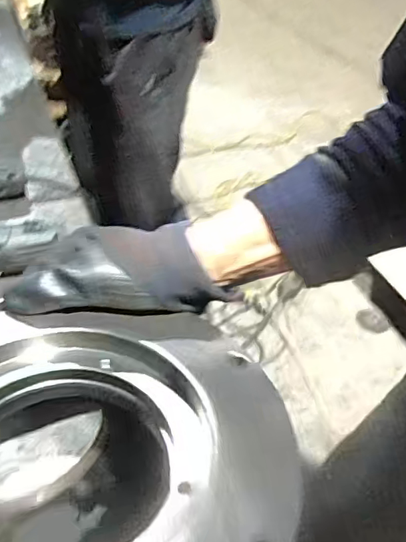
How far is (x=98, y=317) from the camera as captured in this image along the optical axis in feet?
1.115

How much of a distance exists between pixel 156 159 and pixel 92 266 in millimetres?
767

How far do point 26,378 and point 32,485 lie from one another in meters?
0.164

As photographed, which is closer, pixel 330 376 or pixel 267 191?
pixel 267 191

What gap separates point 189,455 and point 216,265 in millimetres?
124

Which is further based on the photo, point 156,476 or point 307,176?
point 156,476

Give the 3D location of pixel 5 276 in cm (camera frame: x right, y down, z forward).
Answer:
(-22.9, 0.7, 60.0)

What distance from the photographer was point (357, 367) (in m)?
1.457

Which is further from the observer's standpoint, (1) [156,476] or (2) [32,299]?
(1) [156,476]

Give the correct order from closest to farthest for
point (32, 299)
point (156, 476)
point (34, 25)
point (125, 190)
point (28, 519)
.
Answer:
point (32, 299), point (28, 519), point (156, 476), point (125, 190), point (34, 25)

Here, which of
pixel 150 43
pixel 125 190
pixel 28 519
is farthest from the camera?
pixel 125 190

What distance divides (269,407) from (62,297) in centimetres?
14.0

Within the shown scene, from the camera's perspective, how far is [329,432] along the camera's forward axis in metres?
1.346

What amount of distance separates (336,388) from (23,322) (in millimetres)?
1225

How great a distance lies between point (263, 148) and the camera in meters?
2.094

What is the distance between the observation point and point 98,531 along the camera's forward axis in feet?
1.332

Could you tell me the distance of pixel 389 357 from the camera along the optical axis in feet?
4.806

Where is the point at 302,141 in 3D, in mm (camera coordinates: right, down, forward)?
(404, -531, 2201)

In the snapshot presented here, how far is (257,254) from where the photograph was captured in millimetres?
355

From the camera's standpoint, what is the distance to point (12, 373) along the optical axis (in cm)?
31.4

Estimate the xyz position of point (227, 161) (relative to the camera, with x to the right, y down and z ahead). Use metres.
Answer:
(0.091, -0.419, 2.031)

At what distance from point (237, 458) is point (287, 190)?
0.564 ft

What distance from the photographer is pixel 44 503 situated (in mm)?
409
